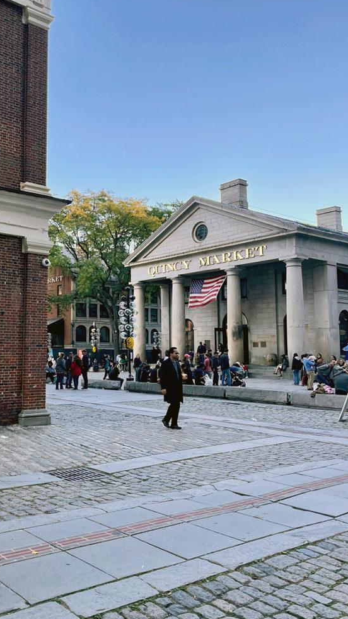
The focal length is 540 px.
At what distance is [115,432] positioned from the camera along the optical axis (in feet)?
39.0

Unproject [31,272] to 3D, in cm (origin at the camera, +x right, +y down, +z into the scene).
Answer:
(-345, -89, 1307)

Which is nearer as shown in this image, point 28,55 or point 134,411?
point 28,55

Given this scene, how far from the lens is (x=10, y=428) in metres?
12.1

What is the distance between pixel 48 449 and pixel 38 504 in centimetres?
366

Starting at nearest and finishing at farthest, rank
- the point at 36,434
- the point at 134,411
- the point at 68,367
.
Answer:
1. the point at 36,434
2. the point at 134,411
3. the point at 68,367

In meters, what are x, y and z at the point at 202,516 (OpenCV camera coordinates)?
(0.30, 2.19, 5.70)

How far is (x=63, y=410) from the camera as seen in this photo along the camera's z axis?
16.4 metres

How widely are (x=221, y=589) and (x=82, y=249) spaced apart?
48340 mm

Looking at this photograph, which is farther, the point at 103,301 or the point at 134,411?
the point at 103,301

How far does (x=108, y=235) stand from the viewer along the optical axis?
164 feet

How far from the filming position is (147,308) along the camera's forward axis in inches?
2642

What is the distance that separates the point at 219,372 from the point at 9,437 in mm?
24575

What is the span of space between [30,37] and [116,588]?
13.5m

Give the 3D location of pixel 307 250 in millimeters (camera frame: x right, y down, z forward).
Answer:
(8041, -3554, 32657)

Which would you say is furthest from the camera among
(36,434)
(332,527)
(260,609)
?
(36,434)

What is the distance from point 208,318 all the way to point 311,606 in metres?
39.5

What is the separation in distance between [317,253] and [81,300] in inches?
1163

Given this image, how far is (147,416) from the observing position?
14.9 meters

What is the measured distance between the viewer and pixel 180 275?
1585 inches

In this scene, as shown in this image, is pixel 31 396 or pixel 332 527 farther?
pixel 31 396

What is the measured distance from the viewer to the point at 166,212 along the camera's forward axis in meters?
55.4

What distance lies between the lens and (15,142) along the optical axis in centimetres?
1314
